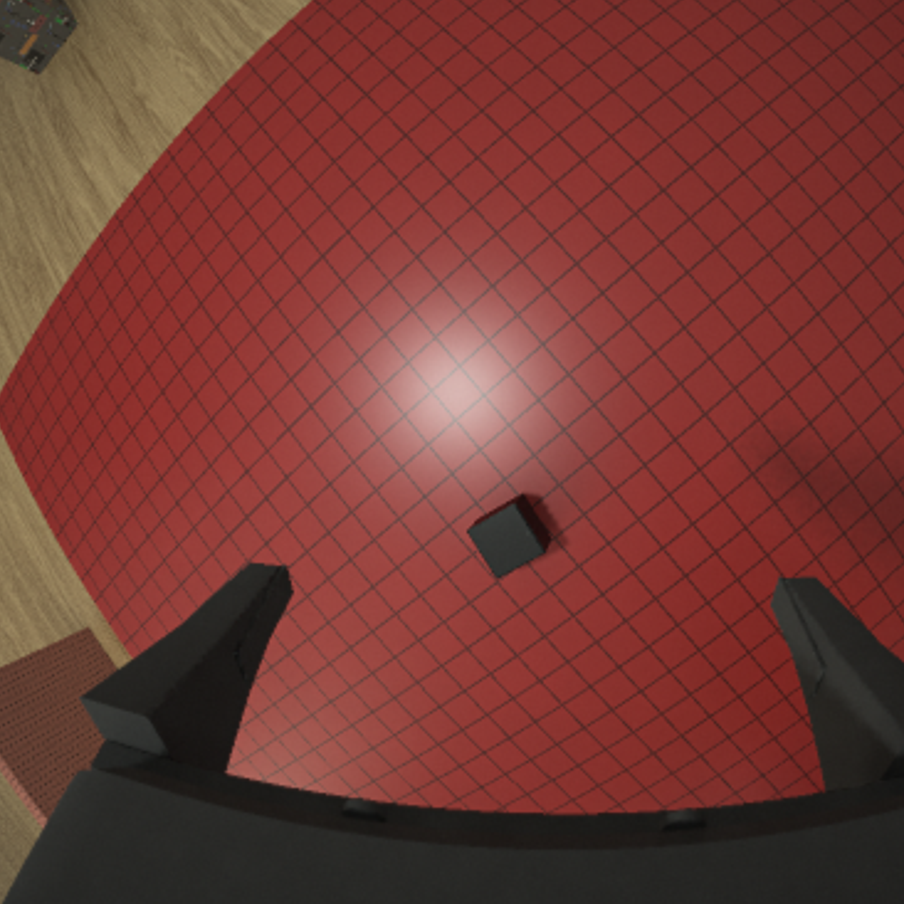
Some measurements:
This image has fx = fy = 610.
> Would the tool's pointing direction hit within 1.5 inches of pixel [465, 309]?
[A] No [B] Yes
A
> Measure the gap from the fingertips to the cube.
[A] 43.2 inches [B] 22.8 inches [C] 12.0 inches
C
> What is the remaining forward travel for the fingers to reach pixel [465, 309]?
[A] 13.8 inches [B] 46.1 inches [C] 25.2 inches
A
